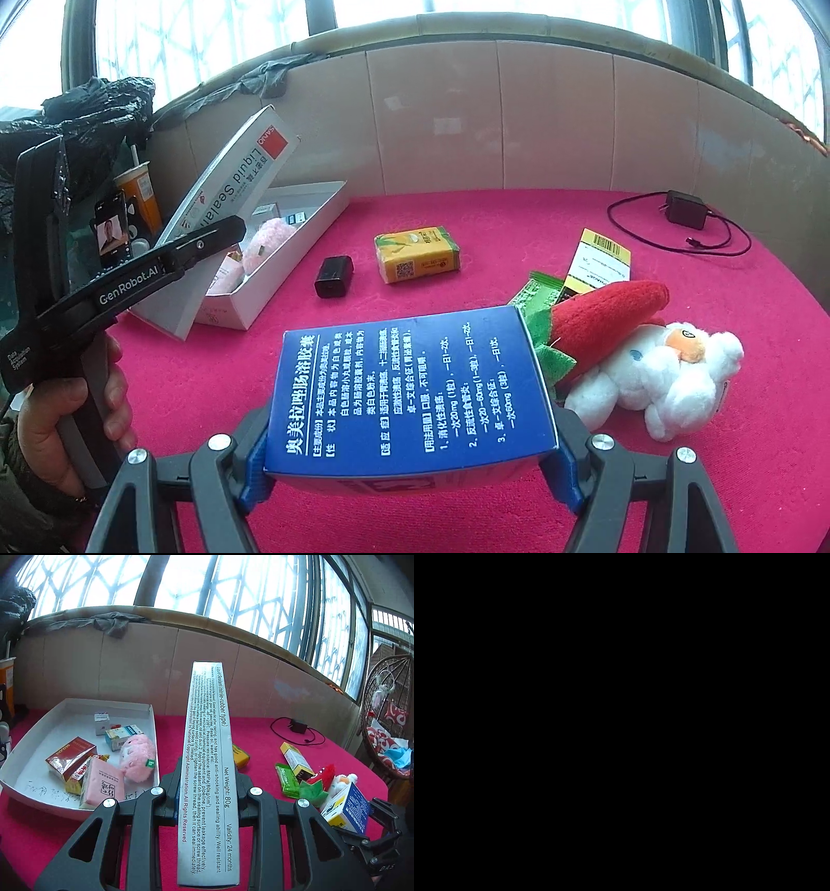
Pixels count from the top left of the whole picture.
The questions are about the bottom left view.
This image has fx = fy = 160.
Q1. How far off is the pink plush near (139,758) from whoever took this picture, in cm?
A1. 19.2 centimeters.

Q2. Estimate depth: the pink packet near (101,785). Measure in cm.
A2. 13.9 centimeters.

Q3. Could you tell me how far apart the pink packet near (101,785) and the pink plush near (139,758) really are, in cm?
A3. 6.4 centimeters.

Q4. How much more depth does pixel (291,734) have than pixel (136,711), in cm?
A4. 14.1 centimeters.

